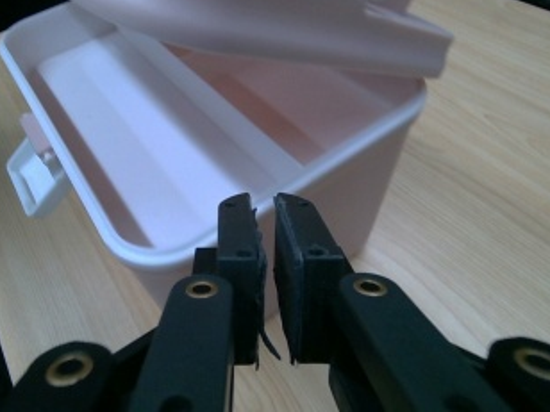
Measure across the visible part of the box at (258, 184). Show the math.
Physical size ~ 18.1 cm
Endpoints: (46, 138), (377, 210)
Size in the image = sqrt((377 - 46)**2 + (210 - 138)**2) = 339 px
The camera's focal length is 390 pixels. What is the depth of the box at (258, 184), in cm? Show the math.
Depth = focal length * physical size / size in the image = 390 * 18.1 / 339 = 20.8 cm
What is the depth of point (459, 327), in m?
0.235
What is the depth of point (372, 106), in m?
0.199
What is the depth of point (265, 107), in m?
0.213
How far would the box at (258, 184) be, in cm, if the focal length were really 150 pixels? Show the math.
Depth = focal length * physical size / size in the image = 150 * 18.1 / 339 = 8.0 cm
